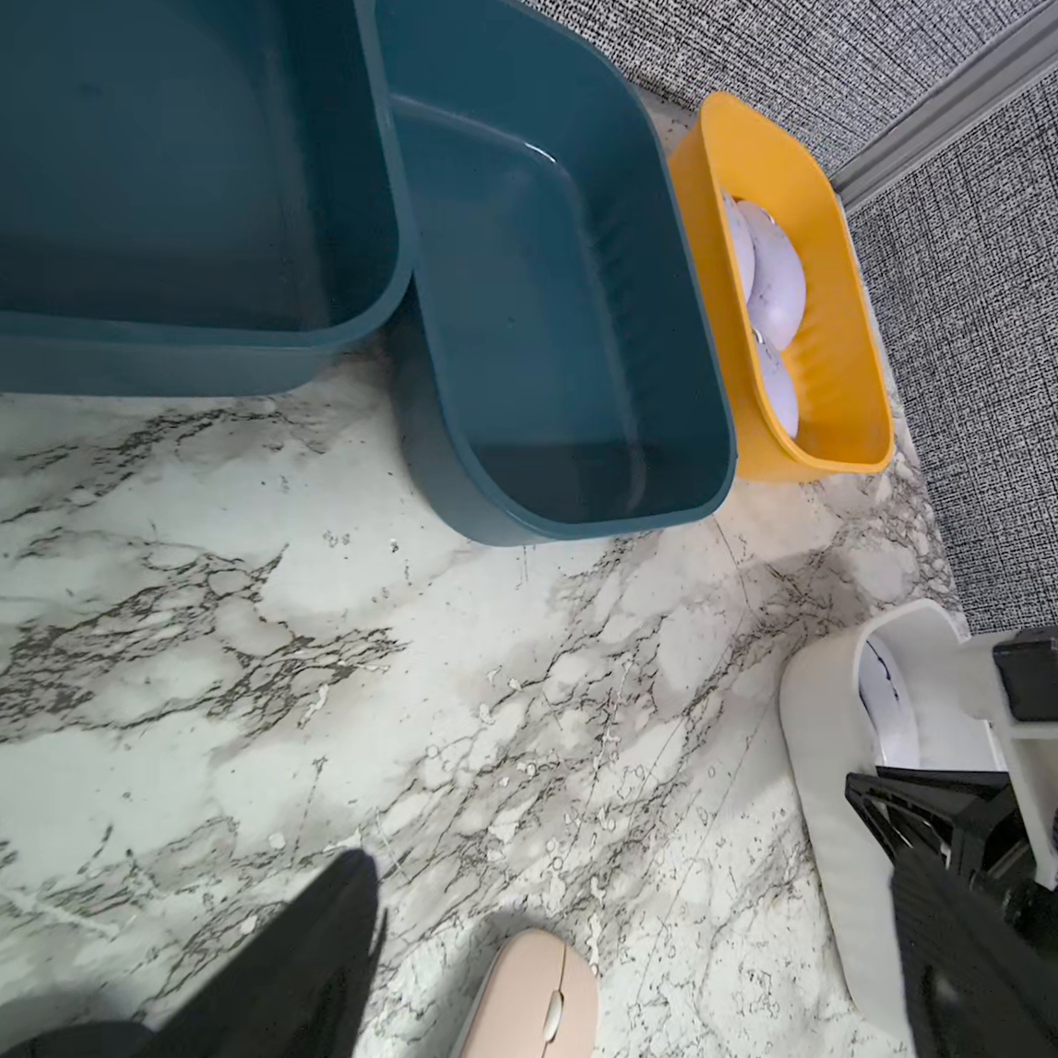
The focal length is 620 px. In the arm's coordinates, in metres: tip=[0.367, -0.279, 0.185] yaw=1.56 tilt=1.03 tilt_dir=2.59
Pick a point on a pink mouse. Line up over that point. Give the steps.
Pink mouse: pixel (533, 1004)
Spot straight below the gripper: (305, 820)
Offset right in the picture ≈ 0.087 m
Offset up in the picture ≈ -0.062 m
Picture right, in the arm's axes = (cos(yaw), sin(yaw)) = (cos(1.56), sin(1.56)) = (0.011, 1.000)
Picture up, in the arm's axes = (-sin(yaw), cos(yaw)) = (-1.000, 0.011)
Move = offset right · picture right + offset up · picture up = 0.087 · (0.011, 1.000) + (-0.062) · (-1.000, 0.011) = (0.063, 0.086) m
Target = tip + move = (0.367, -0.279) + (0.063, 0.086) = (0.430, -0.193) m
Distance to move = √(0.063² + 0.086²) = 0.107 m
Lined up to begin with (within 0.02 m)? 0.107 ≥ 0.02, so no
